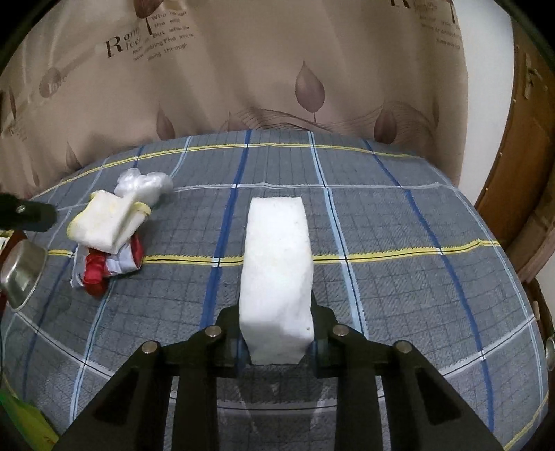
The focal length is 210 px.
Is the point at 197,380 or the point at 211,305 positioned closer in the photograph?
the point at 197,380

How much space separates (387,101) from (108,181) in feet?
1.735

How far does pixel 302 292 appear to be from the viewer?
0.074 m

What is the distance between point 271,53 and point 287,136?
15.1 centimetres

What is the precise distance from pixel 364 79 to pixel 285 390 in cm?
42.5

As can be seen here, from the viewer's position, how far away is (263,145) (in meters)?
0.314

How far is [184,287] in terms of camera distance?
0.151 metres

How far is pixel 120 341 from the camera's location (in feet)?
0.371

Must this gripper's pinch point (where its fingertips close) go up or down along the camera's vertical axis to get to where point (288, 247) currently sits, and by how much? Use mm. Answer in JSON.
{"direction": "up", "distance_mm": 32}

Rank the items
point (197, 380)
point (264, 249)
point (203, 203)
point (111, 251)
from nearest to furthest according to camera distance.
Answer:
1. point (197, 380)
2. point (264, 249)
3. point (111, 251)
4. point (203, 203)

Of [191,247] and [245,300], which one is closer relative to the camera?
[245,300]

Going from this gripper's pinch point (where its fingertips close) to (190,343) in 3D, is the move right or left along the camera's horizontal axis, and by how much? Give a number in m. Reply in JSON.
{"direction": "left", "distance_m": 0.034}

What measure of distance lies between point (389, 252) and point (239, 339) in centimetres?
14.9

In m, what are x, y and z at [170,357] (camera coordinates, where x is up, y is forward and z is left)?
(-0.047, 0.065, 0.041)

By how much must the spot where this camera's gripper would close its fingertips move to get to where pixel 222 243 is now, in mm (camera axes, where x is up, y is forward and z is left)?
(30, 54, 49)

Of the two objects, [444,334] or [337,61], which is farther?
[337,61]

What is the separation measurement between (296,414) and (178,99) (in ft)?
1.414

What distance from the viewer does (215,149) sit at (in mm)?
312

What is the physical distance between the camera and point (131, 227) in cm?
16.9

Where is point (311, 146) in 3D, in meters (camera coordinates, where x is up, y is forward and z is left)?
(0.140, 0.314, -0.055)

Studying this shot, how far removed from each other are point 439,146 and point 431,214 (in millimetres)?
209

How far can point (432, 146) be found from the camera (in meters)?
0.320

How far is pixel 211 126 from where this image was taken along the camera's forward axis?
332 millimetres

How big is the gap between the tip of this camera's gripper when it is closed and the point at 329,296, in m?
0.040

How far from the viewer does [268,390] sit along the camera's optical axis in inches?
3.95

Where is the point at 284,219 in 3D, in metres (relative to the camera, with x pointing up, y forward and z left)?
(0.007, 0.098, -0.003)

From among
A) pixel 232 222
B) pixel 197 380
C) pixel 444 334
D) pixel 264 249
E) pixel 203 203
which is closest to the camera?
pixel 197 380
